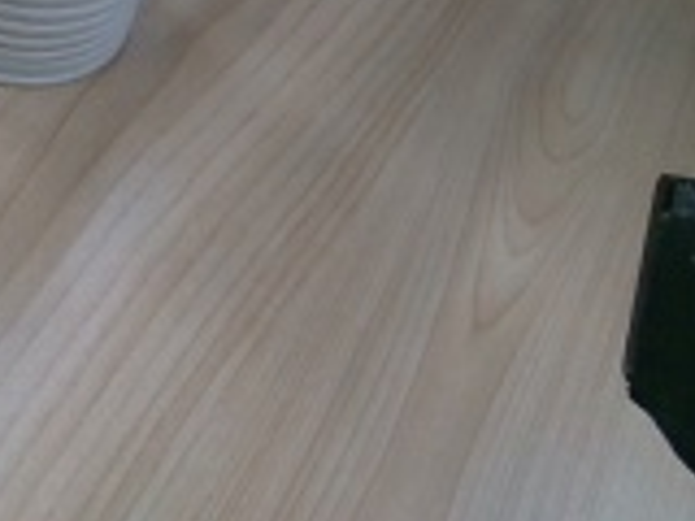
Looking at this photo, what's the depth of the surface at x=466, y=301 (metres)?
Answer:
0.275 m
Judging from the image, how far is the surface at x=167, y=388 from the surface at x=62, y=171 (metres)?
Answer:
0.064 m
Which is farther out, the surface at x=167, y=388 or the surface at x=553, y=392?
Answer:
The surface at x=553, y=392
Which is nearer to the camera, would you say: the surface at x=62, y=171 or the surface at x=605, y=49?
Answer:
The surface at x=62, y=171
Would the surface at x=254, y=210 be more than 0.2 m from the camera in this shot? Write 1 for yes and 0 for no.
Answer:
1
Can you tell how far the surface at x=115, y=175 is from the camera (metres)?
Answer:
0.245 m
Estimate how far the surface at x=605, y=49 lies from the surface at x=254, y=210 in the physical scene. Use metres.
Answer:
0.168 m
